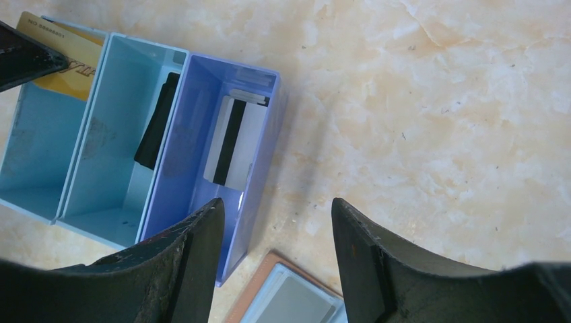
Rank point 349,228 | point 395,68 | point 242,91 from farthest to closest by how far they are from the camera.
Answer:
point 242,91, point 395,68, point 349,228

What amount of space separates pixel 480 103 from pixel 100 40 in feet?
1.143

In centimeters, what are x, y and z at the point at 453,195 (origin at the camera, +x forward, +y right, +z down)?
(26.1, 15.2, 2.9)

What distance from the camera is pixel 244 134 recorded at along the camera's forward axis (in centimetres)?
29.0

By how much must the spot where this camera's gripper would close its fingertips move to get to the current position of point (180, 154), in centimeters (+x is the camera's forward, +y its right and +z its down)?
(10.0, -8.7, -2.8)

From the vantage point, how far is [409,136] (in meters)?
0.268

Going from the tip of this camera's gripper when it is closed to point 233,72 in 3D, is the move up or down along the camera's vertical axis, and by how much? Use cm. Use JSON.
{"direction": "up", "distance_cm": 9.7}

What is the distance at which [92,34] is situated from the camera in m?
0.256

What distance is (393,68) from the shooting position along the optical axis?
0.272 m

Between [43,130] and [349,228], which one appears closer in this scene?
[349,228]

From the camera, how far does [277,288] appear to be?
0.272 meters

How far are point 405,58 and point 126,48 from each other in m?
0.252

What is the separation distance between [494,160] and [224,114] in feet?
0.835

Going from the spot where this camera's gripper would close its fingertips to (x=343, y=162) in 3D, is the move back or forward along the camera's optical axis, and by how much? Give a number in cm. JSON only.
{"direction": "forward", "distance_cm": 12.9}

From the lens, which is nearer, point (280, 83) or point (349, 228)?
point (349, 228)

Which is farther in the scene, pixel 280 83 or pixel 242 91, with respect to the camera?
pixel 242 91

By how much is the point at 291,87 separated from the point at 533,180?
9.14 inches

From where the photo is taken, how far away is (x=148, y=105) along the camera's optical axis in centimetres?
30.2

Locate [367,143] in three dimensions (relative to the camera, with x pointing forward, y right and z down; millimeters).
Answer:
(274, 77, -19)

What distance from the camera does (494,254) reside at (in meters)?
0.255

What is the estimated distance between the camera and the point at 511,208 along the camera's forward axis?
0.253m

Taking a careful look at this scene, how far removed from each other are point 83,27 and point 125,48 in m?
0.040

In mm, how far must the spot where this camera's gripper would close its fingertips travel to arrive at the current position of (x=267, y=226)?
146

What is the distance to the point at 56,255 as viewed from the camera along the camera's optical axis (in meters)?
0.327

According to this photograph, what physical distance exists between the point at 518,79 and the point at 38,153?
0.447 meters

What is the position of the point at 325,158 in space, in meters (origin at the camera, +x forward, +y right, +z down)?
(0.280, 0.038, -0.005)

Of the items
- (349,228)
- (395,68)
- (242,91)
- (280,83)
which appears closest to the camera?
(349,228)
